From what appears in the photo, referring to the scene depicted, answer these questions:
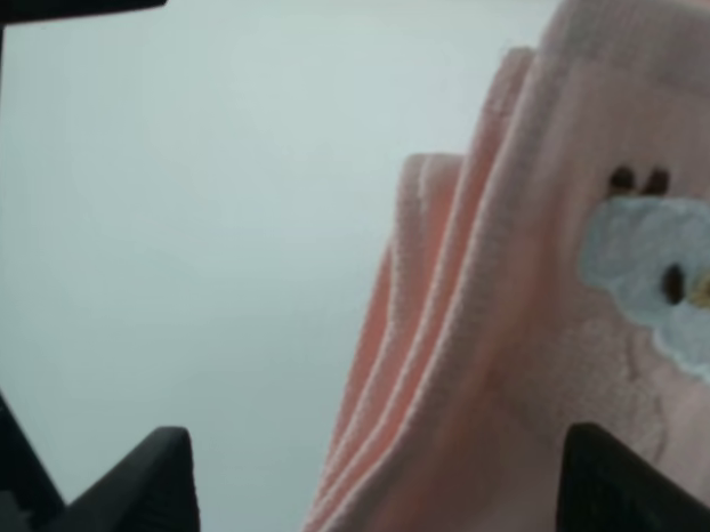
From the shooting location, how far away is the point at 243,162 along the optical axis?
31.4cm

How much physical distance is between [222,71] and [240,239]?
0.08m

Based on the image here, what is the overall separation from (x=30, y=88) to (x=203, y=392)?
303mm

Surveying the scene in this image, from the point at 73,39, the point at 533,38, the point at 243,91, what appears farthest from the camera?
the point at 73,39

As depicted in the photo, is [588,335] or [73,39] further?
[73,39]

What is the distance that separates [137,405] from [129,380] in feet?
0.06

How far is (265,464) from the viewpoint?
12.34 inches

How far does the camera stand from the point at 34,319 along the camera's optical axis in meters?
0.55

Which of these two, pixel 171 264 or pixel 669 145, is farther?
pixel 171 264

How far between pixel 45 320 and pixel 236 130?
0.30 meters

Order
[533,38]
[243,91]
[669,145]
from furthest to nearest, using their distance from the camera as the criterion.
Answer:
[243,91], [533,38], [669,145]

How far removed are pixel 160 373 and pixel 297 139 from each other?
0.587 ft

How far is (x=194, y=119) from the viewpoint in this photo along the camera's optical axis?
344 millimetres

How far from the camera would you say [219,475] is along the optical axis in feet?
1.13

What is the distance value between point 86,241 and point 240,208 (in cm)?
18.8

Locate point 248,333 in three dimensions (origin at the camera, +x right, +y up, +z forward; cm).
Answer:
(-5.0, -3.2, 32.4)

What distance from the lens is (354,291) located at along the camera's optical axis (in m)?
0.27

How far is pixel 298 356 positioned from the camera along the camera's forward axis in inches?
11.66

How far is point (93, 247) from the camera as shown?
452mm

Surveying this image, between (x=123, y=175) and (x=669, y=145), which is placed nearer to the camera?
(x=669, y=145)

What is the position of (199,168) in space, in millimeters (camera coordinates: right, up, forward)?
(-77, 48, 343)

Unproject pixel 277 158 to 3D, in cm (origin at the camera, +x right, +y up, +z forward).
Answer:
(-3.3, 4.6, 29.4)

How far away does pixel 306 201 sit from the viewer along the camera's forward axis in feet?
0.93
